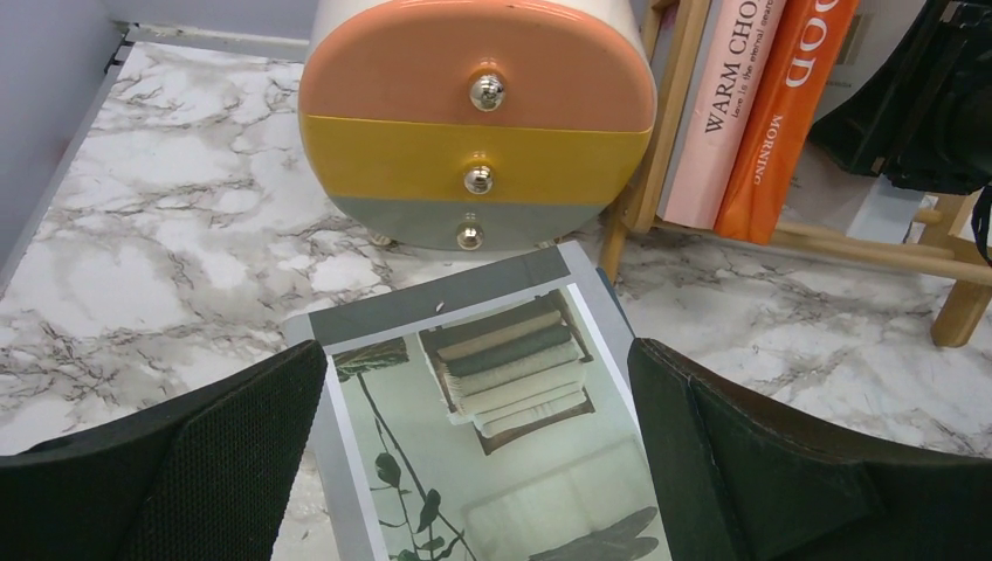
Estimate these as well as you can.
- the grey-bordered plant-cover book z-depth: 22 centimeters.
